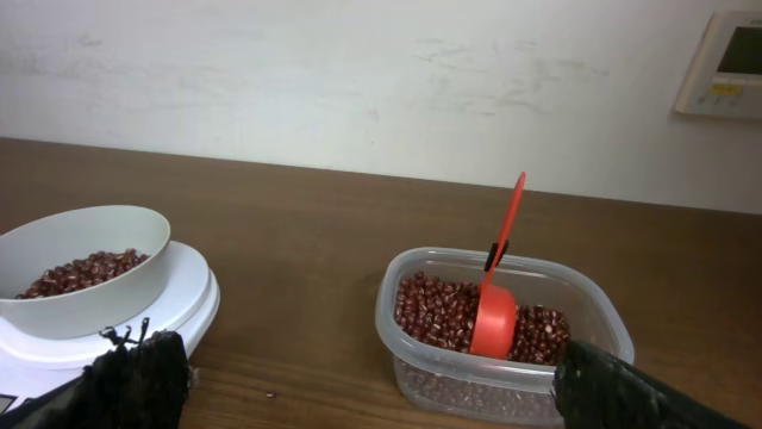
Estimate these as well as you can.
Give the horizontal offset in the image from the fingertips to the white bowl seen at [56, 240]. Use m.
Best guess: 0.261 m to the left.
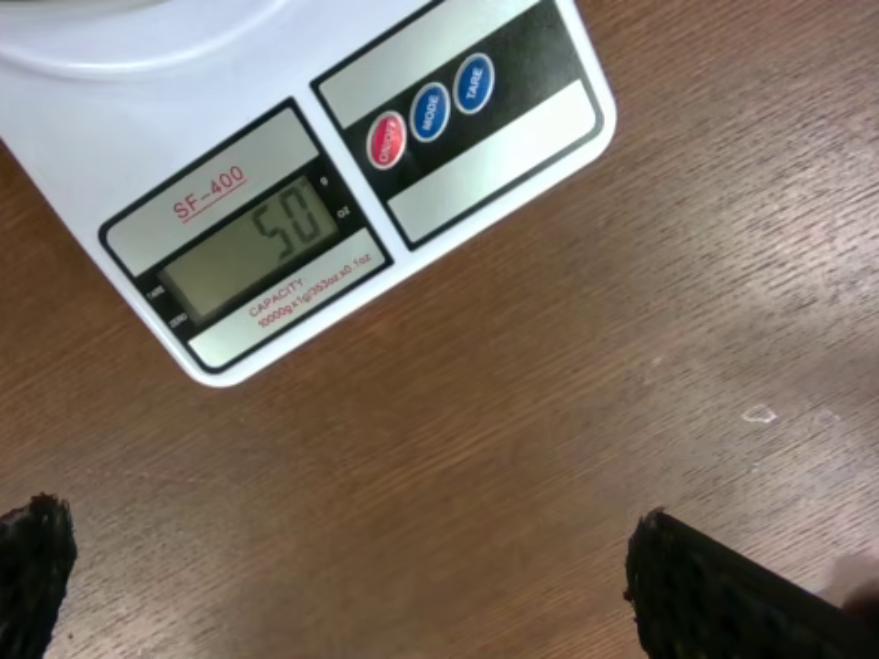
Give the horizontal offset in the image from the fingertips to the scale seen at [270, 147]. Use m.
Best guess: 0.025 m to the left.
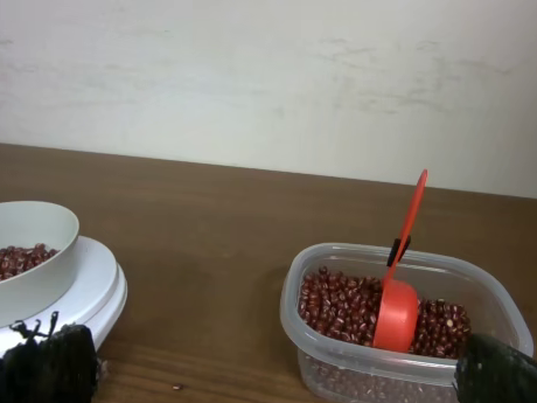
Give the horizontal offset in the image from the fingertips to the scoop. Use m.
Best guess: 0.076 m to the right.
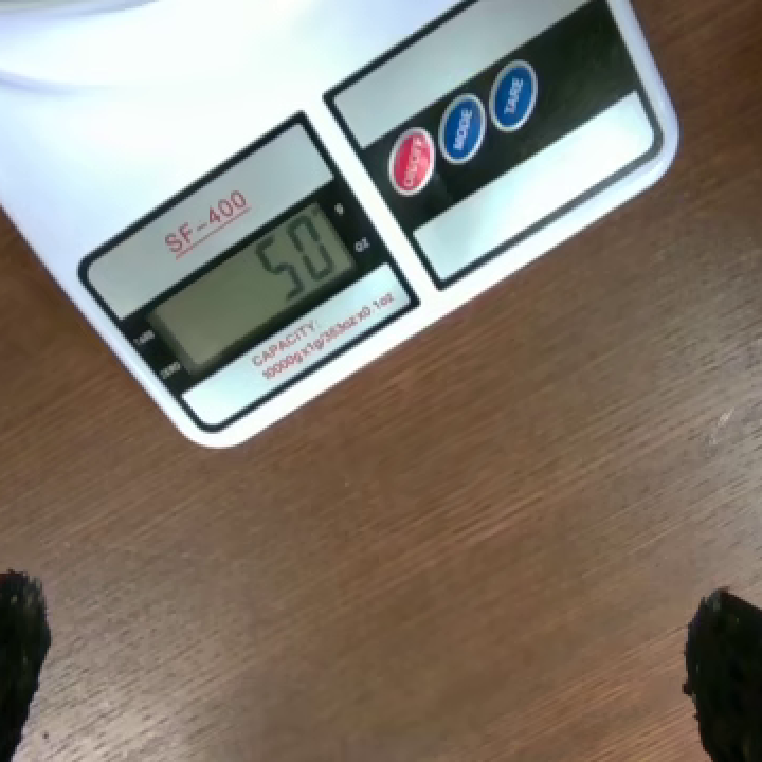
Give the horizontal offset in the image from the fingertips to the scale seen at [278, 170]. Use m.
Best guess: 0.024 m to the left.
